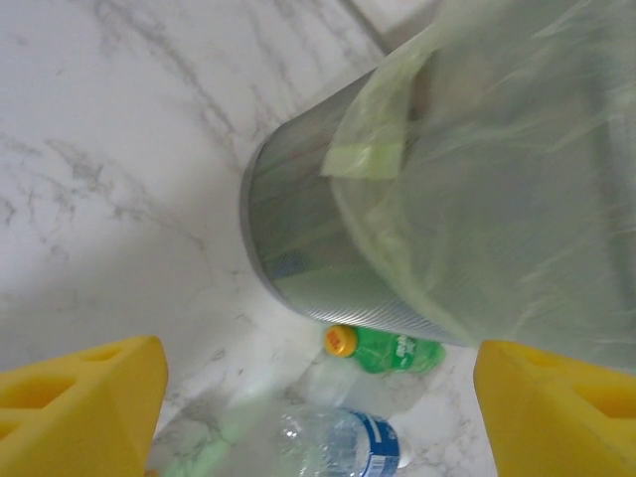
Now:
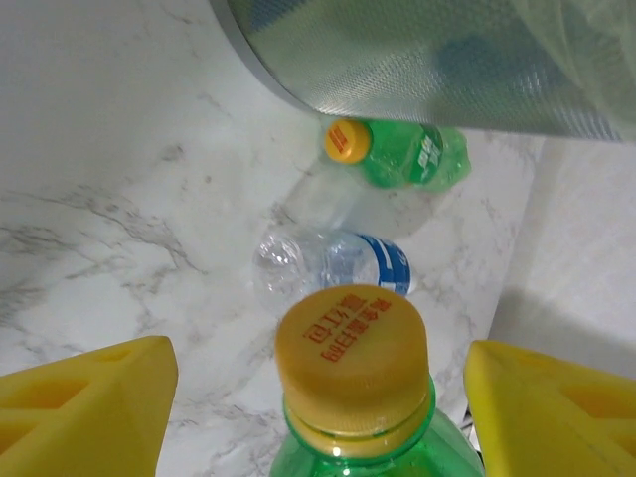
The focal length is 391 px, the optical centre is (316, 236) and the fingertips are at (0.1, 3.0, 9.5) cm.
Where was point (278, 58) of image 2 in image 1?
[291, 292]
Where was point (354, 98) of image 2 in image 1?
[345, 317]
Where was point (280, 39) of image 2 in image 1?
[291, 284]
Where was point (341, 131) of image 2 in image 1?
[335, 334]
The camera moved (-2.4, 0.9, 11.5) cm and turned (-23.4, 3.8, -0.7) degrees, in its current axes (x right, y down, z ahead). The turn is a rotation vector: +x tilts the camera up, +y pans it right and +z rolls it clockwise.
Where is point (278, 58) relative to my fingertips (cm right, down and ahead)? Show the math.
In image 1: (291, 292)
Lens distortion: small
Corrected for the turn = (291, 292) rotated by (23.4, -3.8, 0.7) degrees = (264, 129)
Shift in y = 129 − 58 = 71 px
Pixels from centre = 129 − 236 = -107 px
Depth = (focal length × move down − pixels from centre × move ahead) ÷ shift = (391 × 0.9 − (-107) × 11.5) ÷ 71 = (351.9 − (-1230.5)) ÷ 71 = 1582.4 ÷ 71 = 22.3 cm
Right of the camera ≈ -2.2 cm
Down from the camera ≈ -10.3 cm
From the fingertips = (right, down, depth) − fingertips = (-2.2, -10.3, 22.3) − (0.1, 3.0, 9.5) = (-2.3, -13.3, 12.8) cm
Would closing now pinch that exact spot? no
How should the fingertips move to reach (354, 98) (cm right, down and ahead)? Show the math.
In image 1: (345, 317)
Lens distortion: small
Corrected for the turn = (345, 317) rotated by (23.4, -3.8, 0.7) degrees = (319, 155)
Shift in y = 155 − 98 = 57 px
Pixels from centre = 155 − 236 = -81 px
Depth = (focal length × move down − pixels from centre × move ahead) ÷ shift = (391 × 0.9 − (-81) × 11.5) ÷ 57 = (351.9 − (-931.5)) ÷ 57 = 1283.4 ÷ 57 = 22.5 cm
Right of the camera = (x − centre x) × depth ÷ focal length = (354 − 316) × 22.5 ÷ 391 = 2.2 cm
Down from the camera = (y − centre y) × depth ÷ focal length = (98 − 236) × 22.5 ÷ 391 = -7.9 cm
From the fingertips = (right, down, depth) − fingertips = (2.2, -7.9, 22.5) − (0.1, 3.0, 9.5) = (2.1, -10.9, 13.0) cm
Would closing now pinch that exact spot? no
